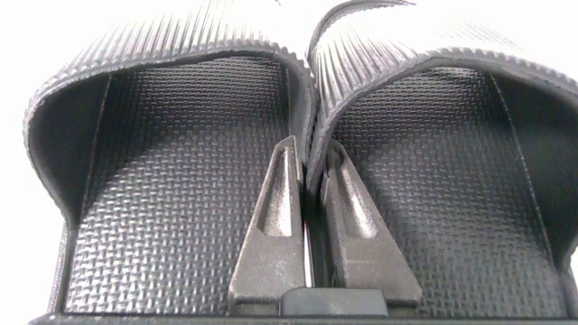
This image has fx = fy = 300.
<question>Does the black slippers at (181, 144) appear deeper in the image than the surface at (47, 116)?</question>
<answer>Yes</answer>
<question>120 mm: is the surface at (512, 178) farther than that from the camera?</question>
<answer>Yes</answer>
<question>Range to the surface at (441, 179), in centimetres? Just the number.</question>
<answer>18.1</answer>
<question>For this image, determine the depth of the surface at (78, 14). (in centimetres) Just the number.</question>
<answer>38.0</answer>
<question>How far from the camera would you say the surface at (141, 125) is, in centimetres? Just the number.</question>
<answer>19.1</answer>
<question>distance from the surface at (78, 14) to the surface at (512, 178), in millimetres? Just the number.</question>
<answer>495</answer>
